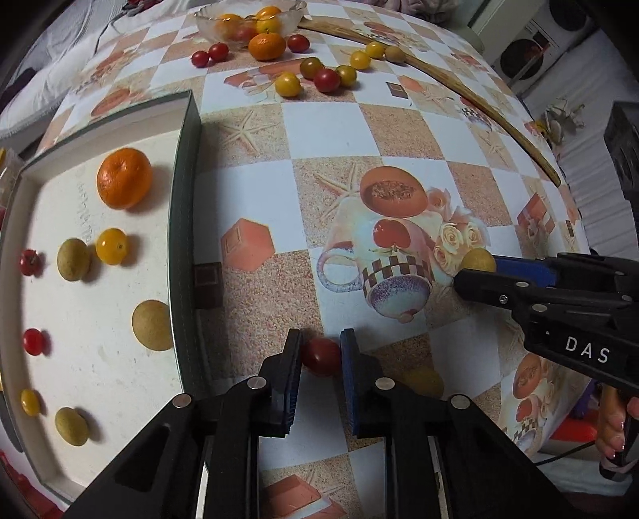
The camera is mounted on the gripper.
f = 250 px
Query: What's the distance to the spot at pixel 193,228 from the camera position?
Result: 13.1 centimeters
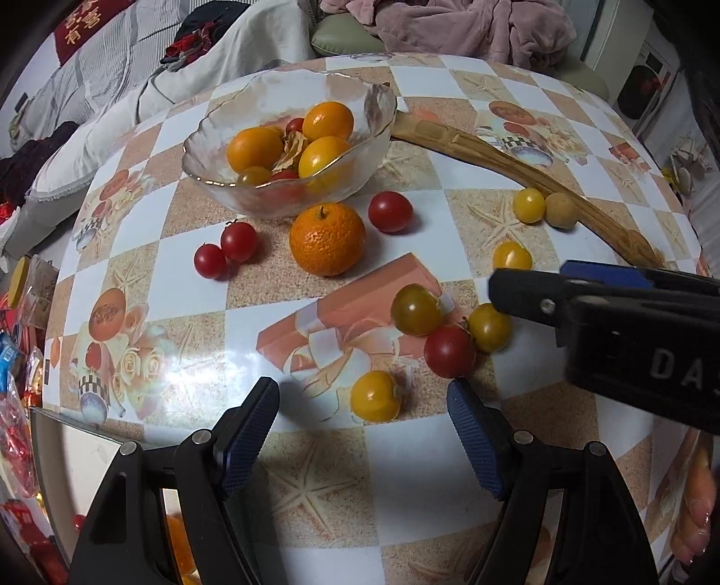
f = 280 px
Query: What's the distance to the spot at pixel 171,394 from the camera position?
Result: 12.2 centimeters
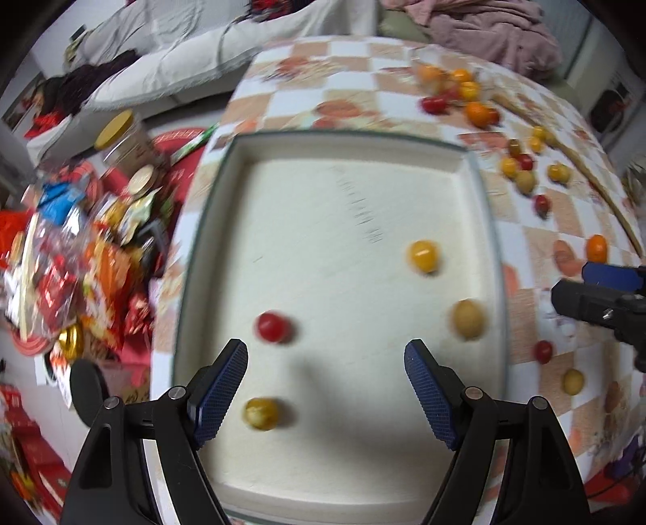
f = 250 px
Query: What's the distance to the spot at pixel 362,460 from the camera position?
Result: 13.4 centimeters
